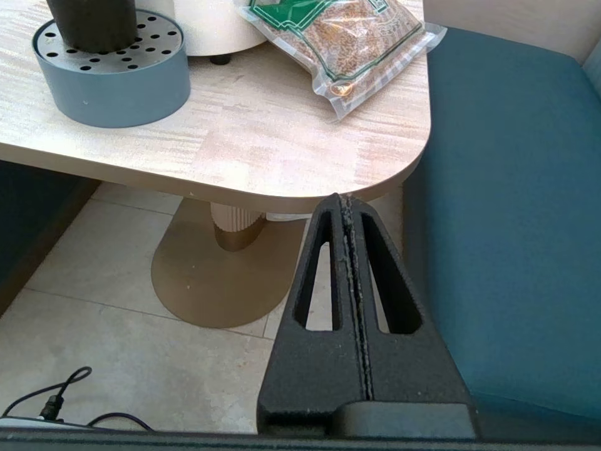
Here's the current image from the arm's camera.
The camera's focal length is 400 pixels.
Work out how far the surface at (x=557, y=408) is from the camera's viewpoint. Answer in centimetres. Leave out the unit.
50.7

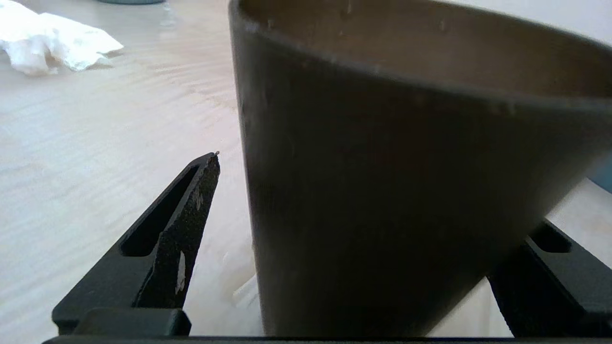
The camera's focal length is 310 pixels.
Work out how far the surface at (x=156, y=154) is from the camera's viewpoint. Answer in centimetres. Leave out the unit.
22.6

